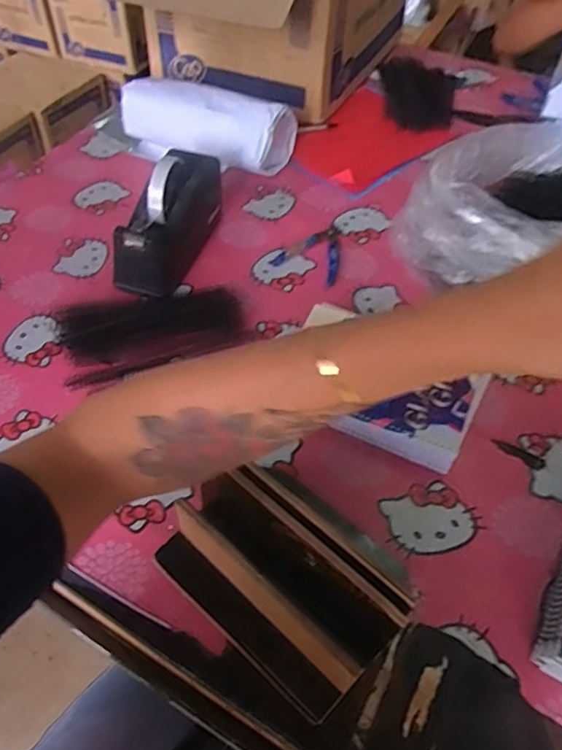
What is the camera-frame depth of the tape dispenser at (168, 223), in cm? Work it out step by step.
Opposite edges: (210, 156), (125, 291)
True span parallel to the image plane ~ 20.5 cm
Span in pixels = sqrt((210 - 125)**2 + (291 - 156)**2) = 160 px
Focal length ~ 560 px
Distance = focal length * true span / span in pixels = 560 * 20.5 / 160 = 71.8 cm
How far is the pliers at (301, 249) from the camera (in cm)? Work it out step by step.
Opposite edges: (270, 261), (340, 261)
True span parallel to the image plane ~ 9.5 cm
Span in pixels = 340 - 270 = 70 px
Distance = focal length * true span / span in pixels = 560 * 9.5 / 70 = 76.0 cm
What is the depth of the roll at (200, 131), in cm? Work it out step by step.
Opposite edges: (121, 101), (294, 146)
True span parallel to the image plane ~ 27.7 cm
Span in pixels = sqrt((294 - 121)**2 + (146 - 101)**2) = 179 px
Distance = focal length * true span / span in pixels = 560 * 27.7 / 179 = 86.7 cm
